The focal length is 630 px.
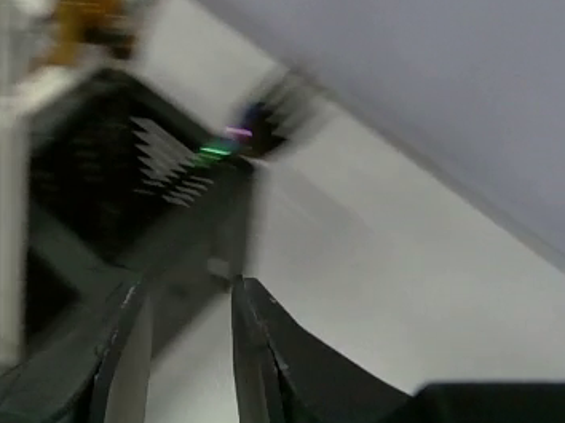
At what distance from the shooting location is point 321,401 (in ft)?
0.250

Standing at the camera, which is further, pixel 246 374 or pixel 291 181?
pixel 291 181

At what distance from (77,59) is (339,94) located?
0.242 m

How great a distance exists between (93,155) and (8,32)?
11.2cm

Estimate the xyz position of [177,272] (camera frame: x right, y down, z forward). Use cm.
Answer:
(-5.0, 2.9, 29.6)

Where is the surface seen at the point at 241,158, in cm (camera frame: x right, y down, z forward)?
(-2.0, -2.5, 30.1)

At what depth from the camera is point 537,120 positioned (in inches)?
15.61

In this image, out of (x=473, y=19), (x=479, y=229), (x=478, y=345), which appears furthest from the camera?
(x=479, y=229)

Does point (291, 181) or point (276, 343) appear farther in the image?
point (291, 181)

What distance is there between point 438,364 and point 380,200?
11.7 cm

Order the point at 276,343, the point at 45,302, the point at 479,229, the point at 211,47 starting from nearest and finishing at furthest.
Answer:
the point at 276,343
the point at 45,302
the point at 479,229
the point at 211,47

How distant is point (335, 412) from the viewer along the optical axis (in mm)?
69

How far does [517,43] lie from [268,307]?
306 millimetres

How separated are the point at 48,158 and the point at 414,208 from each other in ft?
0.837

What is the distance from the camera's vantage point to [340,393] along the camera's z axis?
0.260 ft

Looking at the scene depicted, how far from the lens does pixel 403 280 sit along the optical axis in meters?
0.425

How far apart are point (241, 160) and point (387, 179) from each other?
18.5 centimetres

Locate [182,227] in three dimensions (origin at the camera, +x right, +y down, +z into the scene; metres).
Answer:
(-0.045, 0.007, 0.283)

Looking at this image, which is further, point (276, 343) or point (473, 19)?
point (473, 19)

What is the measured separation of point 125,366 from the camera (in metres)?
0.098

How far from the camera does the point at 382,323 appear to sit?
40.9 centimetres

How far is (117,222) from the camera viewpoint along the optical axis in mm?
375

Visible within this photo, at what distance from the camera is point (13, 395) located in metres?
0.074
